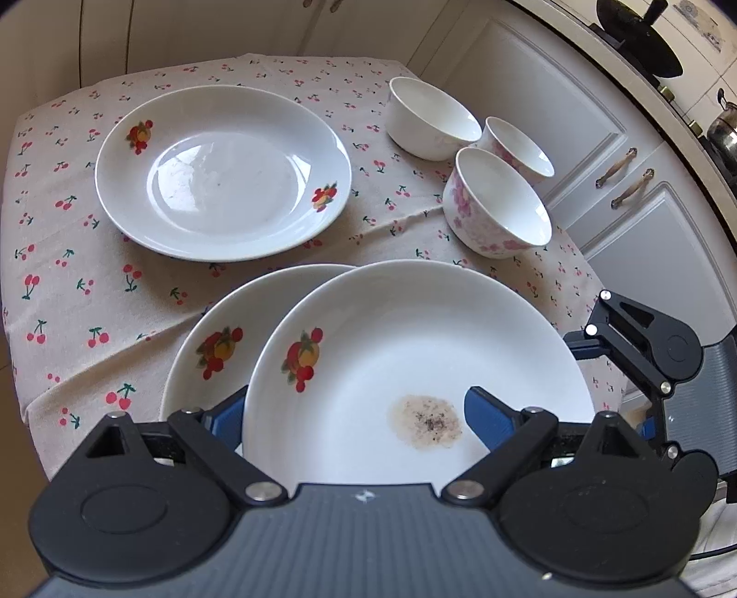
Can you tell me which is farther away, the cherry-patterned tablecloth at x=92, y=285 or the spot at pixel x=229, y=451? The cherry-patterned tablecloth at x=92, y=285.
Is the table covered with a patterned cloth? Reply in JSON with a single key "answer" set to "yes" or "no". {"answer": "yes"}
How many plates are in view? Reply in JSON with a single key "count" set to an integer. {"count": 3}
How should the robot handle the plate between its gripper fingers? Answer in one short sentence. Grip it firmly but gently by its edge and keep it level, since it could chip or break.
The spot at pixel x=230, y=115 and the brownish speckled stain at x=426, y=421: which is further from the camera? The spot at pixel x=230, y=115.
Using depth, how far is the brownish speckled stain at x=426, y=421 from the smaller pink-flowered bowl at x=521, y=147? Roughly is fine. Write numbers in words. Forty centimetres.
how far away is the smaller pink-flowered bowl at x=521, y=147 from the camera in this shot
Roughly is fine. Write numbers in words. Thirty-nine centimetres.
